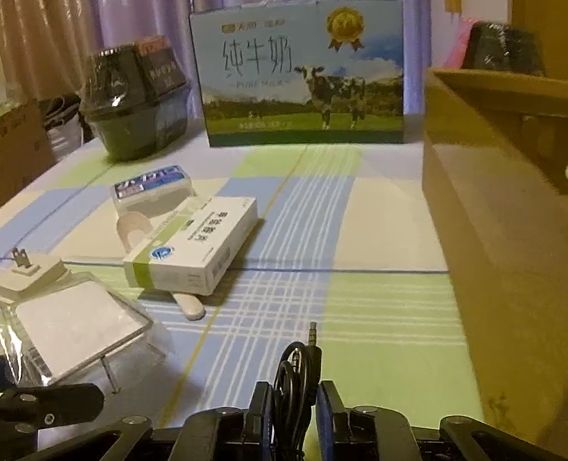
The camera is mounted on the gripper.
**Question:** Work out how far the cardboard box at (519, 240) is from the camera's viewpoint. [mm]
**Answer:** 151 mm

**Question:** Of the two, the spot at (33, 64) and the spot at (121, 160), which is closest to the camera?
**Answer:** The spot at (121, 160)

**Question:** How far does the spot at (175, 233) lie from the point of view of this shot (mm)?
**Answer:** 335 mm

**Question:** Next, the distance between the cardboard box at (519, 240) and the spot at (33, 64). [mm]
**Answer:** 2089 mm

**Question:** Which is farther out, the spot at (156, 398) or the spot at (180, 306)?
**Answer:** The spot at (180, 306)

